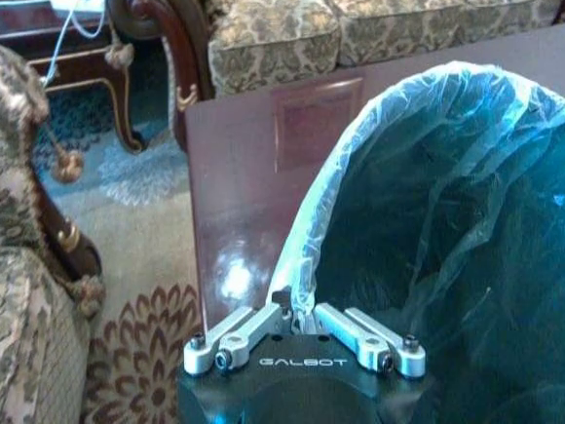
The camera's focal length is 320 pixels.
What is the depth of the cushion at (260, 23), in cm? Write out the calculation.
Real span ≈ 46.8 cm
Endpoints: (213, 34), (329, 9)
Span in pixels = sqrt((329 - 213)^2 + (34 - 9)^2) = 119 px
Depth = focal length * real span / span in pixels = 320 * 46.8 / 119 = 125.8 cm
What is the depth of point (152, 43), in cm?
121.0
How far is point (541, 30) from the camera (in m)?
1.043
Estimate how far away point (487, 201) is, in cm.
25.6
